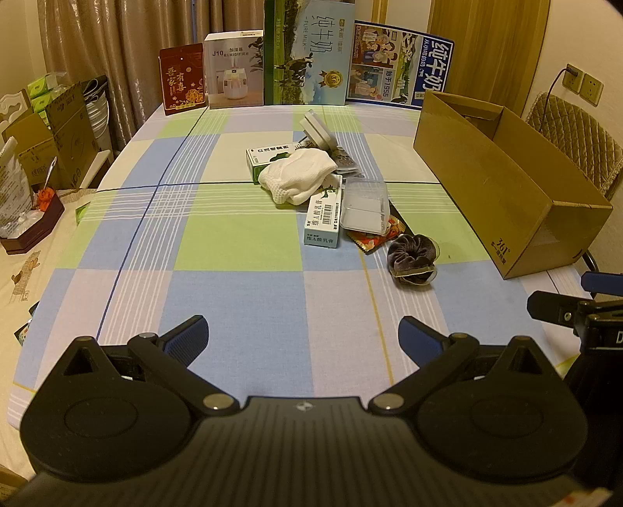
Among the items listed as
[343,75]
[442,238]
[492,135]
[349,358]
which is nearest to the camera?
[349,358]

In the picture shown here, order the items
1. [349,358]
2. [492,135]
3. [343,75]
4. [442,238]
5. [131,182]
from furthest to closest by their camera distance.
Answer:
[343,75], [492,135], [131,182], [442,238], [349,358]

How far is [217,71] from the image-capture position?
1.810ft

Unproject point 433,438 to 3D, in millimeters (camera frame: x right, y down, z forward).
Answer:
(26, 38, 45)

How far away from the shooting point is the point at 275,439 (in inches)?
1.91

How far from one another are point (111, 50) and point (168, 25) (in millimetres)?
340

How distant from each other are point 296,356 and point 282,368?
1.7cm

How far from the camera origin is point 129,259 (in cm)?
31.2

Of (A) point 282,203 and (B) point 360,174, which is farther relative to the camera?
(B) point 360,174

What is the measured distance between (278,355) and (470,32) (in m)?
0.966

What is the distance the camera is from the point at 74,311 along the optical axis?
25.2cm

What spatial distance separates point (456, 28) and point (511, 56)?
0.263 meters

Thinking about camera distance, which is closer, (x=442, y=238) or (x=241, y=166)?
(x=442, y=238)

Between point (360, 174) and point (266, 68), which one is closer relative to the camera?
point (360, 174)

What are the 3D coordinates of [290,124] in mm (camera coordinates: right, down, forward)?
(-29, -254, 566)

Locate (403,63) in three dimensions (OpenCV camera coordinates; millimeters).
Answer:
(253, -465, 601)

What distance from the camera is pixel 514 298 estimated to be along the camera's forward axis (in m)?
0.293

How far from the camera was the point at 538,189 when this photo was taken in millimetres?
239

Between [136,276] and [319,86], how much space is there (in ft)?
1.876

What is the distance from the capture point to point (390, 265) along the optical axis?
0.302 meters

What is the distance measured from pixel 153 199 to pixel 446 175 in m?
0.462

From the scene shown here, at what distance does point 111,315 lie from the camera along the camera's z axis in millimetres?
257

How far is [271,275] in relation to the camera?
0.309 metres
